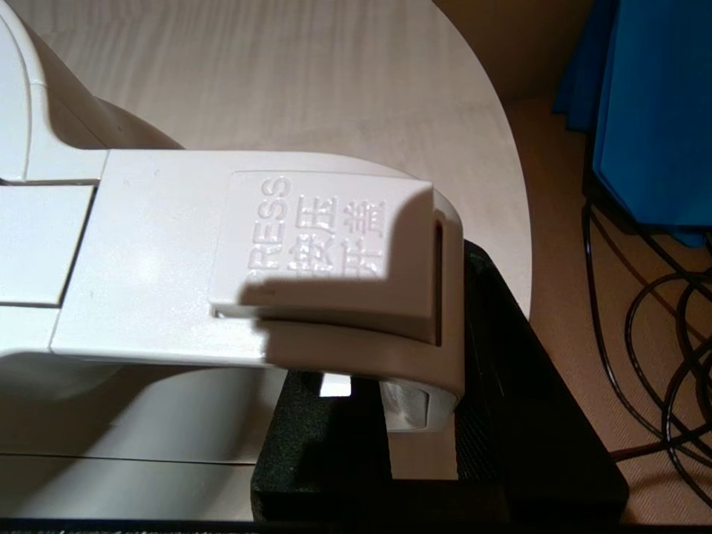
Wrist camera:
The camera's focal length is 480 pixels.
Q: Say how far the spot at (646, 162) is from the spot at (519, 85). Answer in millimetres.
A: 237 millimetres
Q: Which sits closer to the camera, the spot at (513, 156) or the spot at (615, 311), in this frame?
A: The spot at (513, 156)
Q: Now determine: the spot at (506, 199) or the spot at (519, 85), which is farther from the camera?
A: The spot at (519, 85)
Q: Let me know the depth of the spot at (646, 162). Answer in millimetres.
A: 458 millimetres
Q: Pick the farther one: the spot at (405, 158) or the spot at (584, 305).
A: The spot at (584, 305)
